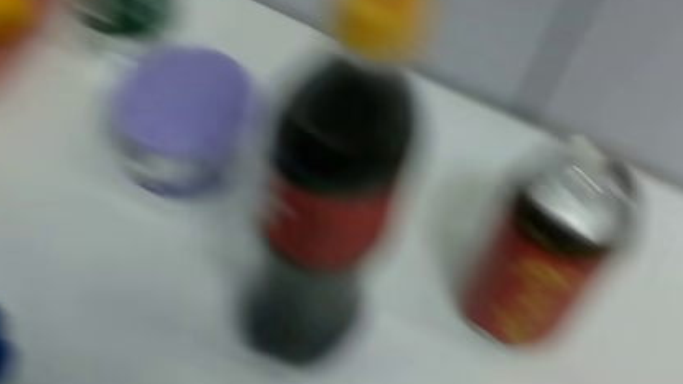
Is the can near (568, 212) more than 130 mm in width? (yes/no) No
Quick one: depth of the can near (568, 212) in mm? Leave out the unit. 449
